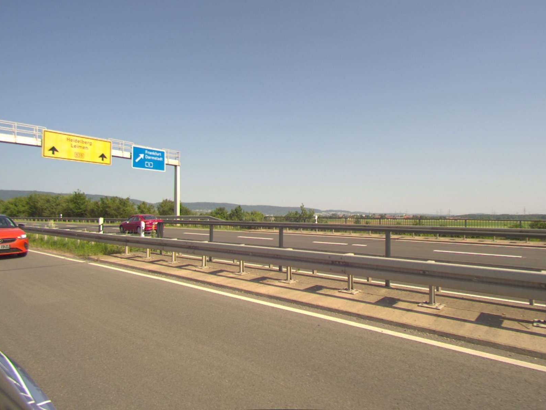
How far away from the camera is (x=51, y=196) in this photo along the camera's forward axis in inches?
2824

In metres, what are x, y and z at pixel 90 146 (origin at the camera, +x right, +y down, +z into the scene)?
(-15.67, -4.91, 29.89)

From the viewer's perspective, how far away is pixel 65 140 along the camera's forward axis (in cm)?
2839

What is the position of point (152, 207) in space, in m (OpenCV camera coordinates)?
(-18.05, 0.40, 51.76)

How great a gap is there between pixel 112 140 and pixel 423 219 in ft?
88.1

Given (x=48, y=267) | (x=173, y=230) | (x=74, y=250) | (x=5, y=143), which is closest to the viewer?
(x=48, y=267)

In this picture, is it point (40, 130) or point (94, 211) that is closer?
point (40, 130)

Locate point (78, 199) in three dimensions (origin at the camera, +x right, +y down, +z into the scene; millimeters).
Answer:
(-34152, -964, 61498)

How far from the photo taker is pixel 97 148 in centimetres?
3033

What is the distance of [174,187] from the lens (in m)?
36.8

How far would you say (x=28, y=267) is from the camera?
9.46 metres

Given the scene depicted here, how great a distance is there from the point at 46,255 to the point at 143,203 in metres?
41.4

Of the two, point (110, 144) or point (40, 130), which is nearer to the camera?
point (40, 130)

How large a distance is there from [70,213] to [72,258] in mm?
57489

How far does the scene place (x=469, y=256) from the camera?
1255 cm

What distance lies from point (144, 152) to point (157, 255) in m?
25.2

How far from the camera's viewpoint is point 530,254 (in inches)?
498

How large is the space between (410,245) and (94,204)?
54542 millimetres

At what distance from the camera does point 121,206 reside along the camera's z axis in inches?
2052

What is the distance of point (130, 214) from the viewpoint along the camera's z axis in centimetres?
5154

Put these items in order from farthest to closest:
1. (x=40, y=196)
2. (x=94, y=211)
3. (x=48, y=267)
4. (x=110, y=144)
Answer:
(x=40, y=196) → (x=94, y=211) → (x=110, y=144) → (x=48, y=267)

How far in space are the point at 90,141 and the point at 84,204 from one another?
124 ft

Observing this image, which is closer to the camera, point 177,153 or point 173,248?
point 173,248
